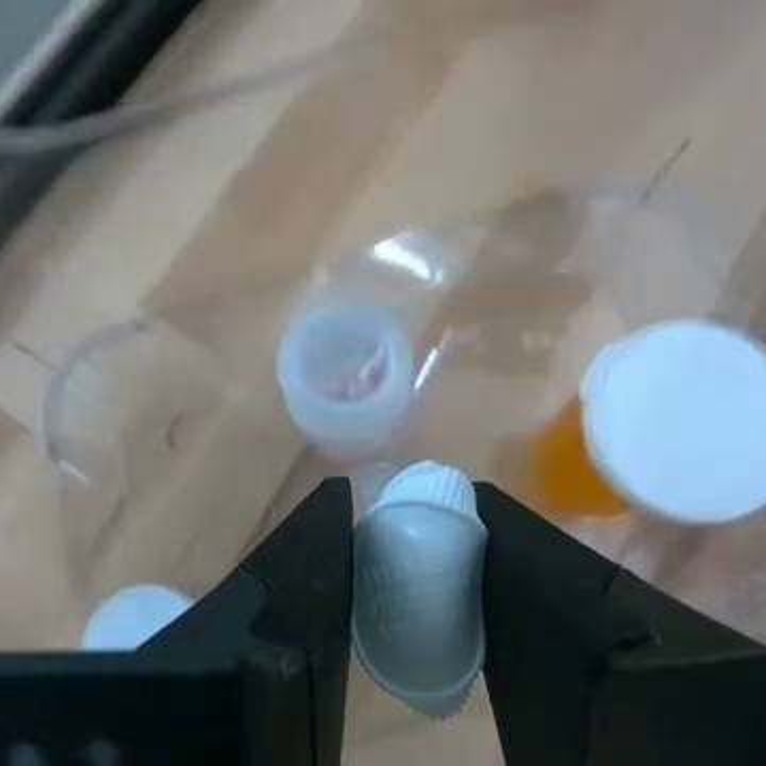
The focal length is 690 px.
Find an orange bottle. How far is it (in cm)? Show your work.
Position in the image: (677, 433)
Edge pixels: (662, 517), (681, 320)
Apparent size = √((681 − 662)² + (517 − 320)²) = 198 px
True size ≈ 4.4 cm
Depth = focal length × true size ÷ apparent size = 690 × 4.4 ÷ 198 = 15.3 cm
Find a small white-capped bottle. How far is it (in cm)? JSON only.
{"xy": [420, 579], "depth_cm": 9.1}
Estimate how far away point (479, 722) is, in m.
0.202
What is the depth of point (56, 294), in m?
0.242
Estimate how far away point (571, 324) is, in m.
0.230
